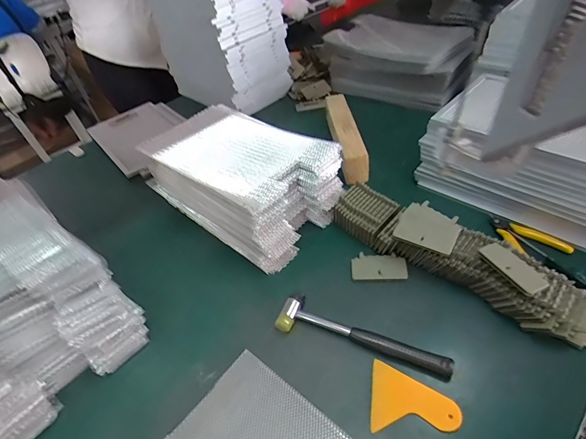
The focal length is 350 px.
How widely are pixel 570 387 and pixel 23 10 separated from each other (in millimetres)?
2438

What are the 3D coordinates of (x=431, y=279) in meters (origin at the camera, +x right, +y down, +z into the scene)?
(0.212, 0.092, 0.539)

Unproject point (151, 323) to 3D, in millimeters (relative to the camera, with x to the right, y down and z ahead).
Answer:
(-220, 162, 546)

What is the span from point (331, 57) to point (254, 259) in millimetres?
675

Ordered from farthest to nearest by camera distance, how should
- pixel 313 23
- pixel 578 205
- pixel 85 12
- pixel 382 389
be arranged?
pixel 313 23 > pixel 85 12 > pixel 578 205 > pixel 382 389

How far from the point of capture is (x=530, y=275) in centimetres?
47.5

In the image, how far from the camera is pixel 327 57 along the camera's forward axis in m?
1.02

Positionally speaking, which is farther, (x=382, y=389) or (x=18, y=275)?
(x=382, y=389)

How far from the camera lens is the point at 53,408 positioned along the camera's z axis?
465mm

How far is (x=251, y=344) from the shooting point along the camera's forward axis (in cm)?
52.2

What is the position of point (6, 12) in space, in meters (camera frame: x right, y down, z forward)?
(-1.359, -0.981, 1.673)

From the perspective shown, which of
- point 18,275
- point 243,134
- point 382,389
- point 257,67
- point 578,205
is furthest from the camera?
point 257,67

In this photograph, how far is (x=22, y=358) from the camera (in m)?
0.42

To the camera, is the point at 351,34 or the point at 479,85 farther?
the point at 351,34

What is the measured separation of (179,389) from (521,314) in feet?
1.56

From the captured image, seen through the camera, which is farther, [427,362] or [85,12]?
[85,12]

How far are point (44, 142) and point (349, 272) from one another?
2.63 metres

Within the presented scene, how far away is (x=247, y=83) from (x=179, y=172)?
1.417 ft

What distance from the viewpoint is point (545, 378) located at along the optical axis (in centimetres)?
44.3

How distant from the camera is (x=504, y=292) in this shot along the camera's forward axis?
47.3cm

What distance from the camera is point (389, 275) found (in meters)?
0.55

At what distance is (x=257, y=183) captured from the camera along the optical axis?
21.36 inches

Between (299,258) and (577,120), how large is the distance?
1.531 feet
